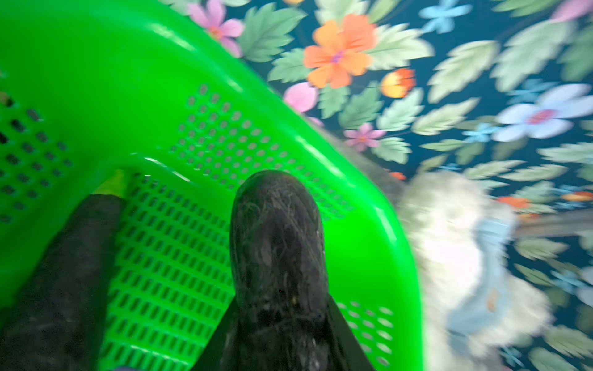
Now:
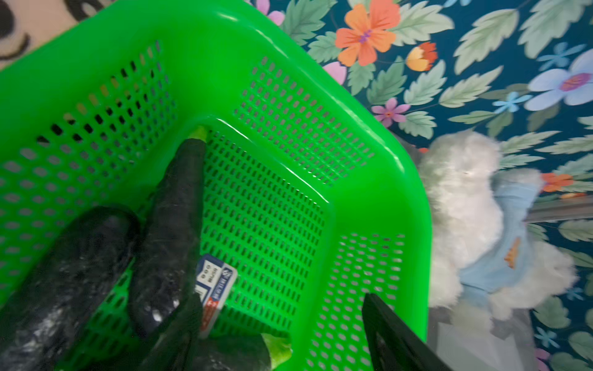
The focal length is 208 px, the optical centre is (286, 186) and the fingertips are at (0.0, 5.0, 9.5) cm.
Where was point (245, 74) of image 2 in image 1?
[179, 105]
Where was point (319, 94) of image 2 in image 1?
[282, 137]
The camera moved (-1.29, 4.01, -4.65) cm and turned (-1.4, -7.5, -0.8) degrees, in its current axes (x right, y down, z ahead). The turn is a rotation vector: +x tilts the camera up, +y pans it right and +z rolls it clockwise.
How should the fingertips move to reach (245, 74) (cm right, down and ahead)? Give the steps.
Match in image 1: (179, 105)
Lens distortion: small
Without the rotation = (179, 105) rotated by (1.4, 7.5, 0.8) degrees = (212, 103)
Disparity in x = 212 - 245 = -33 px
Pixels from centre = 212 - 286 = -74 px
Depth = (focal length * move right - pixels from centre * move ahead) / disparity = (208 * (-1.29) - (-74) * (-4.65)) / (-33) = (-268.32 - 344.1) / (-33) = -612.42 / (-33) = 18.6 cm
Right of the camera: about -3.7 cm
Down from the camera: about -9.4 cm
From the fingertips = (right, down, depth) - fingertips = (-3.7, -9.4, 18.6) - (0.0, 5.0, 9.5) = (-3.7, -14.4, 9.1) cm
Would the fingertips close on that exact spot? no
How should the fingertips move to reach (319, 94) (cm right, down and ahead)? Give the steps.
Match in image 1: (282, 137)
Lens distortion: small, but non-square pixels can throw off triangulation
Estimated depth: about 17.2 cm
Right of the camera: about 2.7 cm
Down from the camera: about -7.1 cm
From the fingertips = (right, down, depth) - fingertips = (2.7, -7.1, 17.2) - (0.0, 5.0, 9.5) = (2.7, -12.1, 7.7) cm
Would the fingertips close on that exact spot? no
